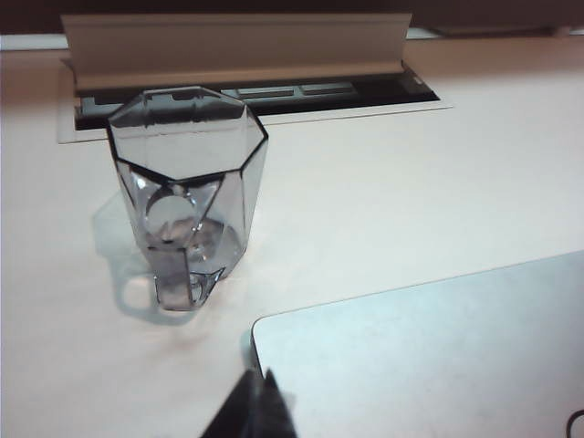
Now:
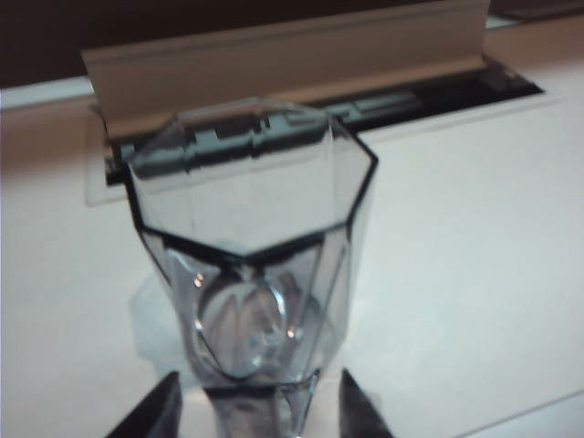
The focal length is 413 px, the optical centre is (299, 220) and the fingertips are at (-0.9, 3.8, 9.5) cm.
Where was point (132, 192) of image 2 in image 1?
[110, 135]
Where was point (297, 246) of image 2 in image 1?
[209, 178]
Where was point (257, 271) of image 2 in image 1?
[184, 189]
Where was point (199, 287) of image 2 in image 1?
[148, 196]
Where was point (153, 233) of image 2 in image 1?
[123, 161]
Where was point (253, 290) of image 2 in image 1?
[180, 200]
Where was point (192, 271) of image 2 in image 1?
[145, 186]
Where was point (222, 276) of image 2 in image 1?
[162, 190]
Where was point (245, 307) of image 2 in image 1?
[175, 209]
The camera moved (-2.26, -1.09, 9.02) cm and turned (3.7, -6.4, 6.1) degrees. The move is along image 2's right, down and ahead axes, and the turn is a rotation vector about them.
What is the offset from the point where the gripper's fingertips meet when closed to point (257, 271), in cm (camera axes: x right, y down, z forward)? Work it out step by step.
Same point in image 1: (184, 189)
Lens distortion: small
Corrected for the turn = (184, 189) rotated by (-3.7, 6.4, -6.1) degrees = (231, 226)
Shift in y = 226 − 271 = -45 px
Pixels from centre = 226 − 220 = 6 px
Depth = (focal length × move down − pixels from centre × move ahead) / shift = (413 × (-1.09) − 6 × 9.02) / (-45) = (-450.17 − 54.12) / (-45) = -504.29 / (-45) = 11.2 cm
Right of the camera = (x − centre x) × depth / focal length = (257 − 299) × 11.2 / 413 = -1.1 cm
Down from the camera = (y − centre y) × depth / focal length = (271 − 220) × 11.2 / 413 = 1.4 cm
Offset = (right, down, depth) − fingertips = (-1.1, 1.4, 11.2) − (-0.9, 3.8, 9.5) = (-0.2, -2.4, 1.7) cm
Would the fingertips close on that exact spot? no
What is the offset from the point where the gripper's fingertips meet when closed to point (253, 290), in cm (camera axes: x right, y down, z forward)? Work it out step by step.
Same point in image 1: (180, 200)
Lens distortion: small
Corrected for the turn = (180, 200) rotated by (-3.7, 6.4, -6.1) degrees = (229, 237)
Shift in y = 237 − 290 = -53 px
Pixels from centre = 237 − 220 = 17 px
Depth = (focal length × move down − pixels from centre × move ahead) / shift = (413 × (-1.09) − 17 × 9.02) / (-53) = (-450.17 − 153.34) / (-53) = -603.51 / (-53) = 11.4 cm
Right of the camera = (x − centre x) × depth / focal length = (253 − 299) × 11.4 / 413 = -1.3 cm
Down from the camera = (y − centre y) × depth / focal length = (290 − 220) × 11.4 / 413 = 1.9 cm
Offset = (right, down, depth) − fingertips = (-1.3, 1.9, 11.4) − (-0.9, 3.8, 9.5) = (-0.4, -1.9, 1.9) cm
Would the fingertips close on that exact spot? no
